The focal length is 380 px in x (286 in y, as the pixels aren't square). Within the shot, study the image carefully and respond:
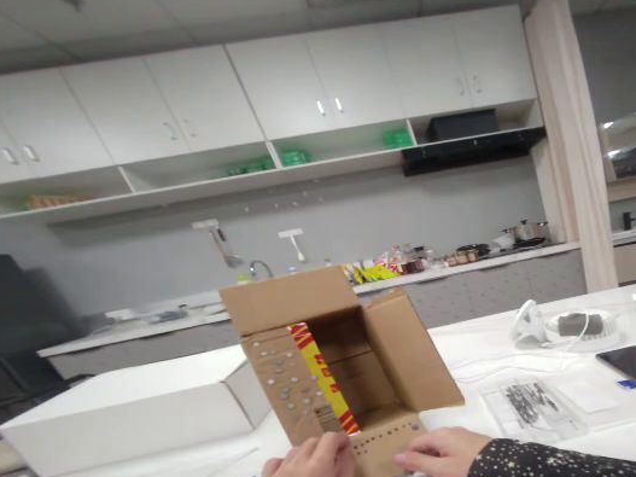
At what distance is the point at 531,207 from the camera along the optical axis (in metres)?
2.604

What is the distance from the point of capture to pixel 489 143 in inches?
95.83

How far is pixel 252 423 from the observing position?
659 mm

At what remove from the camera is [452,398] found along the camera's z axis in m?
0.387

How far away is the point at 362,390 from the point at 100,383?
52.0 centimetres

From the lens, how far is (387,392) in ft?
1.881

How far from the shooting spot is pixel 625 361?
1.449ft

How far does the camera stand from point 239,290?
1.699 ft

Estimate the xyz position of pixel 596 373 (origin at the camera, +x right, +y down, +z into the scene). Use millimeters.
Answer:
(400, 254, 433)

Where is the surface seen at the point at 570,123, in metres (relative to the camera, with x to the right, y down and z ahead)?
(1.336, -0.853, 2.002)

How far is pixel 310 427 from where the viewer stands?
0.425m

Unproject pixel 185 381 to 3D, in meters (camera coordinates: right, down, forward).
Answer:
(-0.226, 0.331, 0.717)

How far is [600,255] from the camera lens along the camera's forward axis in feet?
6.225
